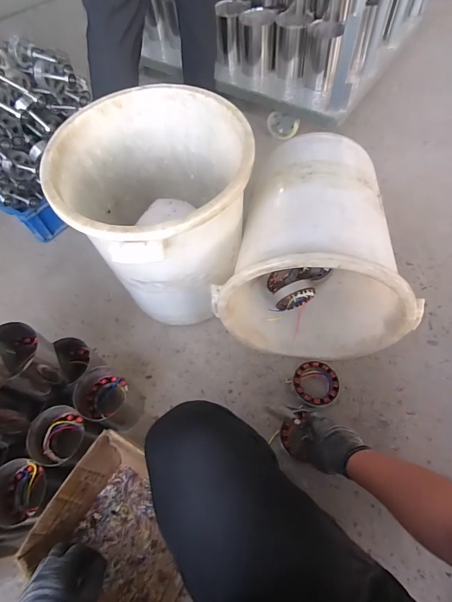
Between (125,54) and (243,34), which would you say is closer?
(125,54)

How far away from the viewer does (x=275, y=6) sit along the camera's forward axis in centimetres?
121.2

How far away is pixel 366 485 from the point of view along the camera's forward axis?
1.934 ft

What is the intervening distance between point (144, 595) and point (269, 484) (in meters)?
0.517

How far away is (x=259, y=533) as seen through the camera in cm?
44.5

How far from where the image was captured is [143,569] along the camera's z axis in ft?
2.485

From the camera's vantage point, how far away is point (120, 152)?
2.878 feet

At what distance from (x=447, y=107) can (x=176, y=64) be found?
110.6 cm

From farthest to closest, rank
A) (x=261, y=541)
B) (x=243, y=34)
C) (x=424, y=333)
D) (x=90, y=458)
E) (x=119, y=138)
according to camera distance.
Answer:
(x=243, y=34), (x=424, y=333), (x=119, y=138), (x=90, y=458), (x=261, y=541)

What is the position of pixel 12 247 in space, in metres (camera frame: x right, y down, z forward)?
(-0.706, -0.177, 1.202)

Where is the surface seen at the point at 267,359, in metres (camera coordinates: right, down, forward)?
(0.111, 0.155, 0.964)

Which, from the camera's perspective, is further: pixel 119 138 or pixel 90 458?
pixel 119 138

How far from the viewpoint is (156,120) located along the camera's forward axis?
86.3 centimetres

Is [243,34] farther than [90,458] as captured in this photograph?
Yes

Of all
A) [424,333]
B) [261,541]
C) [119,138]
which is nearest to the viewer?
[261,541]

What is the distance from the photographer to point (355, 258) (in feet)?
2.114

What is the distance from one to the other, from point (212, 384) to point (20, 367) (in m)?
0.448

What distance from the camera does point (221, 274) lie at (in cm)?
86.4

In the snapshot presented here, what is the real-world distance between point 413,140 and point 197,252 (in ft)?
3.635

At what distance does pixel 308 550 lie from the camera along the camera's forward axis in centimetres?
42.7

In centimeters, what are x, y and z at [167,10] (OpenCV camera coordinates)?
(-22.2, -109.5, 136.9)

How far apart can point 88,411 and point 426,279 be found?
0.984 m

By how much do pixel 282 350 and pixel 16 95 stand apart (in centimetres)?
95.7
